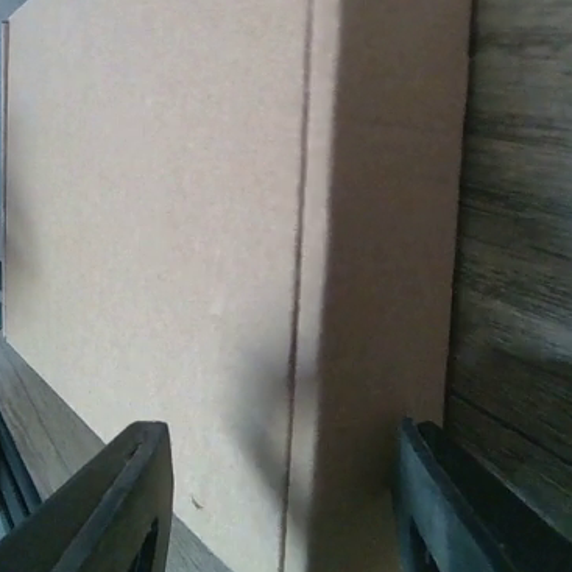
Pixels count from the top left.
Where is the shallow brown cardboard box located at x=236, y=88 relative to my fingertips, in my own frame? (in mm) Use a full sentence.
Expressed in the hand's own frame, the displacement to the shallow brown cardboard box located at x=236, y=88 is 8 millimeters left, 51 millimeters up and 29 millimeters forward.
